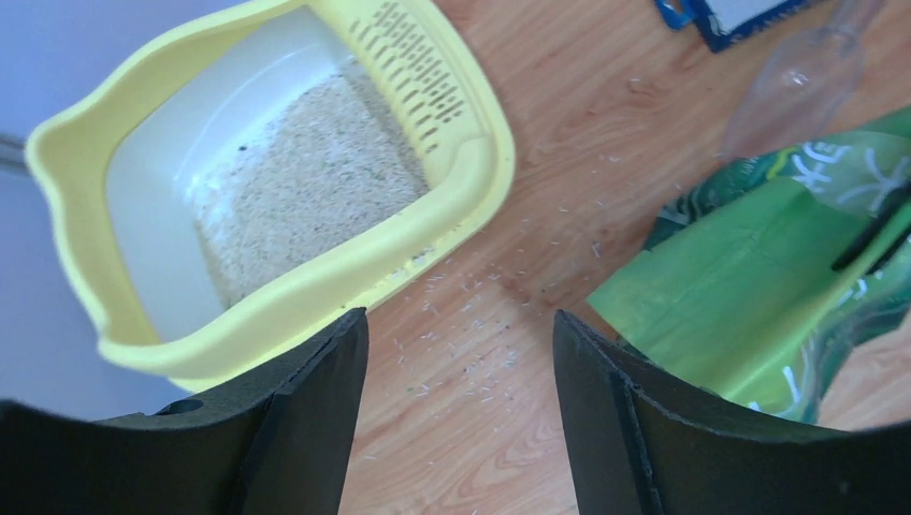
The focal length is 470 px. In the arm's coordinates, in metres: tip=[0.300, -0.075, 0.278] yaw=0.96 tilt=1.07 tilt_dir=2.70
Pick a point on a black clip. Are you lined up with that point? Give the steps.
Black clip: pixel (868, 231)
Where the gripper would land if lowered vertically: (545, 328)
Gap right in the image ~ 0.163 m
Gap up in the image ~ 0.043 m
Image right, in the arm's axes = (cos(yaw), sin(yaw)) = (cos(0.96), sin(0.96)) = (0.574, 0.819)
Image up, in the arm's axes = (-sin(yaw), cos(yaw)) = (-0.819, 0.574)
Move = gap right * image right + gap up * image up = 0.163 * (0.574, 0.819) + 0.043 * (-0.819, 0.574) = (0.058, 0.158) m
Target = tip + move = (0.300, -0.075) + (0.058, 0.158) = (0.358, 0.083) m
Length of the move = sqrt(0.058**2 + 0.158**2) = 0.168 m
Lined up (within 0.02 m)? 0.168 >= 0.02, so no
